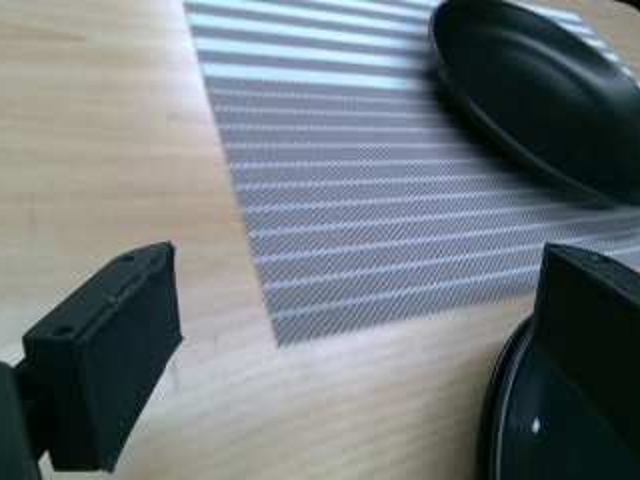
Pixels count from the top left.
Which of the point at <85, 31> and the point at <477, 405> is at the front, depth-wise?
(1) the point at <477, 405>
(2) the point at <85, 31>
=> 1
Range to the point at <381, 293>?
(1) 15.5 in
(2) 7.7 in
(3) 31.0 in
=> 2
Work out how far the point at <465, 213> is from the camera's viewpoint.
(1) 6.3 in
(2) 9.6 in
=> 2
